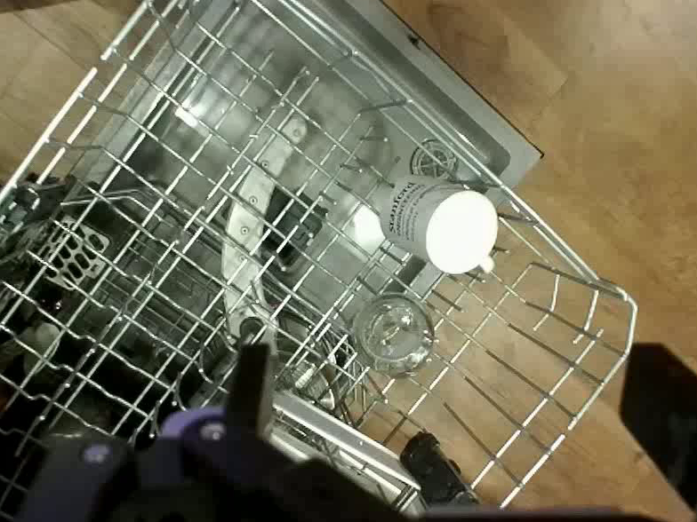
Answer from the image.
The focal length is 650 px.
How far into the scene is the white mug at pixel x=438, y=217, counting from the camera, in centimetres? 60.4
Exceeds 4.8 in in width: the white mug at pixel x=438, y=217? No
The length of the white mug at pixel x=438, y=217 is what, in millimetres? 119
